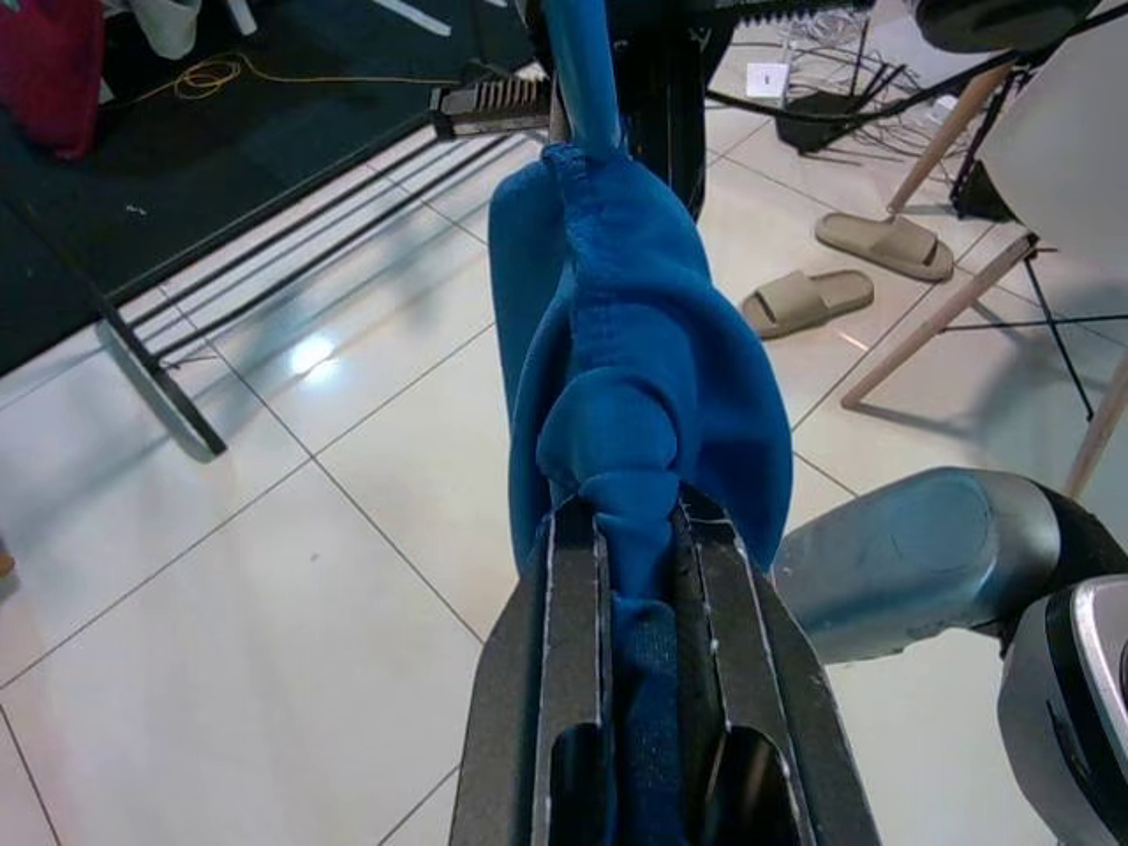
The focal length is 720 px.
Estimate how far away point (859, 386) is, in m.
1.13
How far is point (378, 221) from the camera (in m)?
1.42
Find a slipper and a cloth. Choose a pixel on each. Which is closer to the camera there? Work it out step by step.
Slipper: pixel (899, 245), depth ≈ 130.9 cm
Cloth: pixel (640, 383), depth ≈ 10.3 cm
Depths: 10.3 < 130.9
Answer: cloth
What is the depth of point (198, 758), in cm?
87.6
